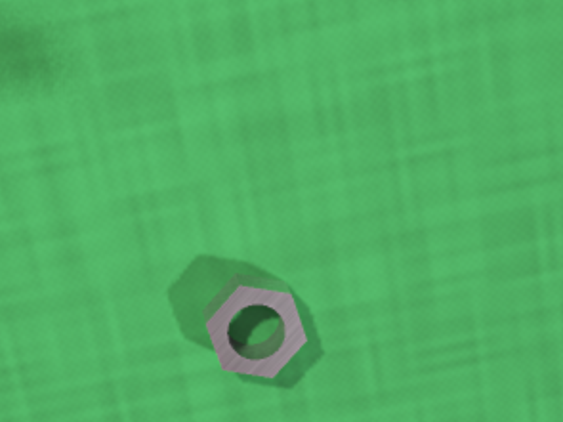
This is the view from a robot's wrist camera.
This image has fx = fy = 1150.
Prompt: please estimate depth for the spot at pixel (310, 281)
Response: Around 21.2 cm

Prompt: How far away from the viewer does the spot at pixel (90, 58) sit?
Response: Around 19.8 cm

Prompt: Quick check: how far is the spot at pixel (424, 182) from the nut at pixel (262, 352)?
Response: Around 4.2 cm

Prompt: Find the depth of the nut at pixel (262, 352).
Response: Around 20.8 cm

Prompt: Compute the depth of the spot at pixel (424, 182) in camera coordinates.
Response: Around 21.1 cm

